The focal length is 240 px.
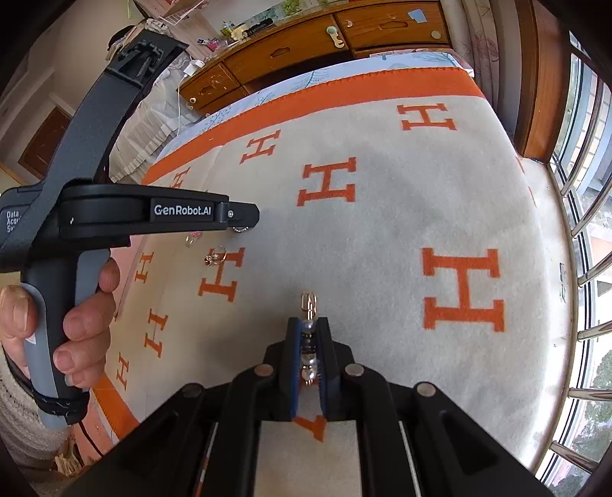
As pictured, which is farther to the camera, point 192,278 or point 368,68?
point 368,68

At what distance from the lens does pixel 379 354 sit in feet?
0.360

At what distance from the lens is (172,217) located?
0.271 ft

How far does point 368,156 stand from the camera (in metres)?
0.162

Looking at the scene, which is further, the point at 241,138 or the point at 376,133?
the point at 241,138

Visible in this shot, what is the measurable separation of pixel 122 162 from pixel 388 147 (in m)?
2.039

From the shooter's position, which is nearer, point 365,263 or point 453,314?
point 453,314

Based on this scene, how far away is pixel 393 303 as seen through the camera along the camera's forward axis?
11.7 centimetres

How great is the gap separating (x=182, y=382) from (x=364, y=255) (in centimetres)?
17.8

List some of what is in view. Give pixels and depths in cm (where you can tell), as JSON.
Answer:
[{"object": "pearl-and-gold earring", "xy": [308, 310], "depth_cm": 12.8}, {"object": "brooch", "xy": [240, 229]}]

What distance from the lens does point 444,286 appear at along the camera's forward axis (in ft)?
0.351

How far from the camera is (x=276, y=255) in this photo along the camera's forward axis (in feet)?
0.537

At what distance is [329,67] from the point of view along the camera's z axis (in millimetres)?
271

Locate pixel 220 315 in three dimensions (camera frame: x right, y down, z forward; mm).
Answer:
(-66, 40, 167)

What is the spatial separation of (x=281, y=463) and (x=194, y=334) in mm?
122

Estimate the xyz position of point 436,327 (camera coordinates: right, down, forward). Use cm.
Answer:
(6.5, 3.2, 10.2)

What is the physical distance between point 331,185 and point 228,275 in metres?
0.106

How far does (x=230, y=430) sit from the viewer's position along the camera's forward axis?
0.148 feet
